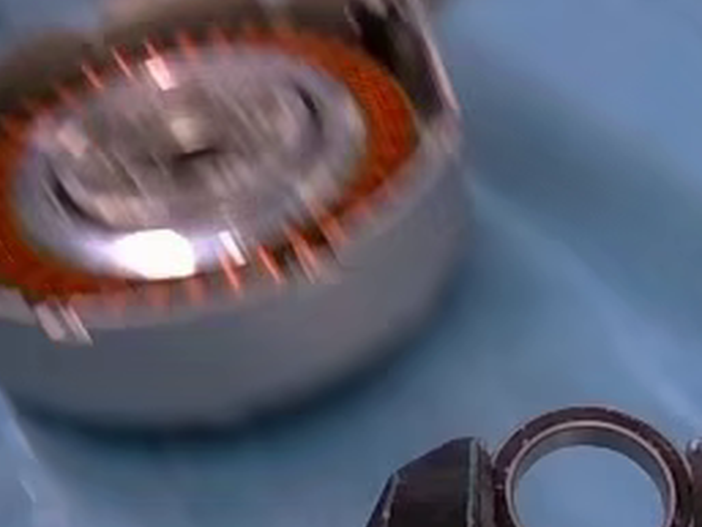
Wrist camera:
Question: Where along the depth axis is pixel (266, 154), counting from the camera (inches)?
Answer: Roughly 7.2 in from the viewpoint.

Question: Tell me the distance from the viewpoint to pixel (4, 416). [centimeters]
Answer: It's roughly 19.2 cm from the lens.

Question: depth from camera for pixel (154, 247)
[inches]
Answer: Approximately 6.7 in.

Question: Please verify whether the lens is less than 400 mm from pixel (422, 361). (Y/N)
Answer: Y

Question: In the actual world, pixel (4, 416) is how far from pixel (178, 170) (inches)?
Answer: Close to 2.1 in.

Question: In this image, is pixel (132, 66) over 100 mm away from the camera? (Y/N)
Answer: Y

